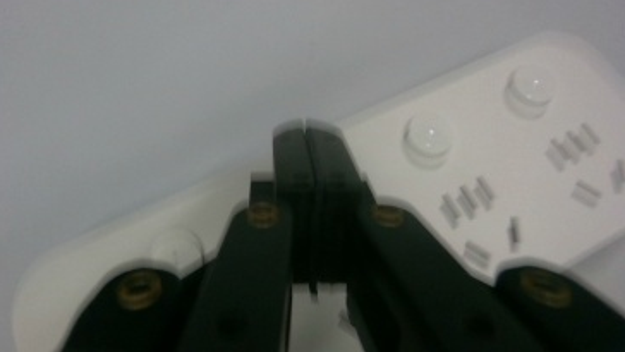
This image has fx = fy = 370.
From this photo, how wide is the round button at (531, 83)? -> Close to 15 mm.
